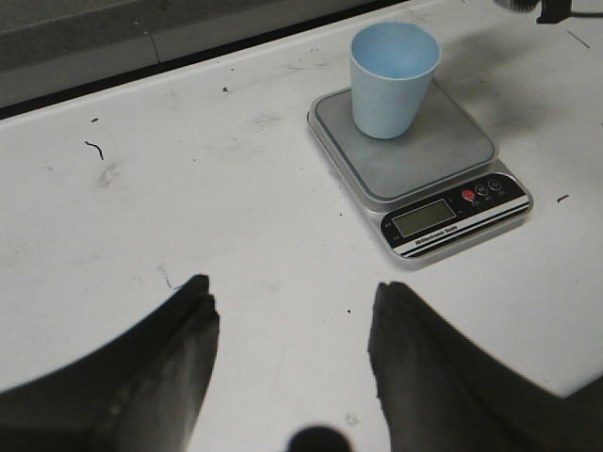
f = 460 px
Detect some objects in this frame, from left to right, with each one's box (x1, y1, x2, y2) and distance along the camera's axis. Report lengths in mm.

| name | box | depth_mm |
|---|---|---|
| silver electronic scale | [308, 82, 533, 266] | 423 |
| light blue cup | [350, 23, 441, 138] | 428 |

